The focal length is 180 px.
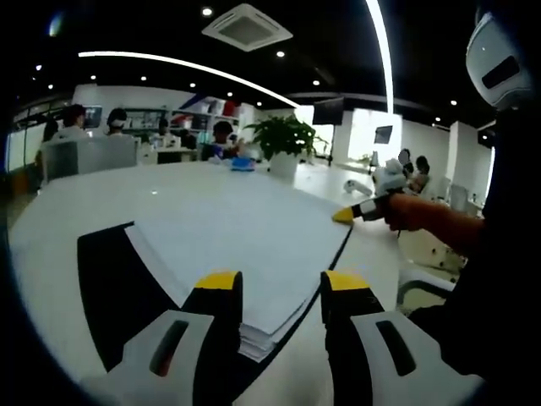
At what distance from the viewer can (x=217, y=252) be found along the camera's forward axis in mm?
224

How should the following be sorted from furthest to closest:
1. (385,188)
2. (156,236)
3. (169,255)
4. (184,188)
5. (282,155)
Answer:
(282,155) → (184,188) → (385,188) → (156,236) → (169,255)

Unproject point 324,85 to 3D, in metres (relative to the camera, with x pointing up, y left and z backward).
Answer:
(3.155, -1.280, -4.224)

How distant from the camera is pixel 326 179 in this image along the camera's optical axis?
98.7cm

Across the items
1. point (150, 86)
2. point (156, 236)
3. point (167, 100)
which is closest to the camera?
point (156, 236)

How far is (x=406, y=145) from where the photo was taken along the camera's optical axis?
397.9 cm

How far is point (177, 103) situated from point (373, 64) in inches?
202.45

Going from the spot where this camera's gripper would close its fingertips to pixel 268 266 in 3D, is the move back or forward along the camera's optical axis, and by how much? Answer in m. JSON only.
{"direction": "forward", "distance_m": 0.088}

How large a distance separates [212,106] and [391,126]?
4.975m

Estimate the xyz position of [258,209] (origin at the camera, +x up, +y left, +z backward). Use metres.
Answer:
(-0.026, 0.046, -0.406)

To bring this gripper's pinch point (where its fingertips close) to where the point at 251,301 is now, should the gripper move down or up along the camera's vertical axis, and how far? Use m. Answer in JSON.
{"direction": "down", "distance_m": 0.051}

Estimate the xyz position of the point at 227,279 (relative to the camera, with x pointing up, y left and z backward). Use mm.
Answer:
(-47, 30, -94)

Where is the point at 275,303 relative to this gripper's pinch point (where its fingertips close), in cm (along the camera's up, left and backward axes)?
(-5.3, 0.0, -3.1)

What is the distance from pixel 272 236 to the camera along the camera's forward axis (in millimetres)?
292

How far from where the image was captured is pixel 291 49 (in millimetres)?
2592

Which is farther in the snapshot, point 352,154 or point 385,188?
point 352,154

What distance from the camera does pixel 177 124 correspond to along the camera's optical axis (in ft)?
13.381

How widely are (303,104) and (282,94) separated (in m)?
0.781

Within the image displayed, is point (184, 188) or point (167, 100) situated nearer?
point (184, 188)

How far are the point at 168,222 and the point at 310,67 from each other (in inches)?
172.44

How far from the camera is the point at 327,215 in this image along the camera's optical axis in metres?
0.419

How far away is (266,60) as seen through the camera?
3.155 meters

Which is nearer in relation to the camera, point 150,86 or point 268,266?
point 268,266

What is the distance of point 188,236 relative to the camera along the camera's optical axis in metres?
0.247

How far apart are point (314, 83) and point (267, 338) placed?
5.353 metres

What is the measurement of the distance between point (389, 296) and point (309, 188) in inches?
22.67

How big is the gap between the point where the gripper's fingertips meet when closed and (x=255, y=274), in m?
0.083
